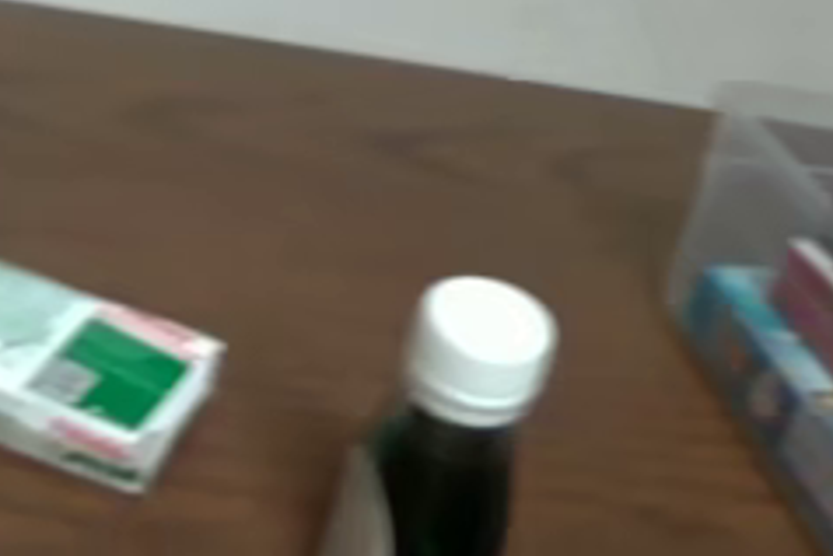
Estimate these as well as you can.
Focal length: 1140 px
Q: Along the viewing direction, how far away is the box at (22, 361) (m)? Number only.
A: 0.317
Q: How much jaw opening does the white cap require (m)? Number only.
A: 0.031
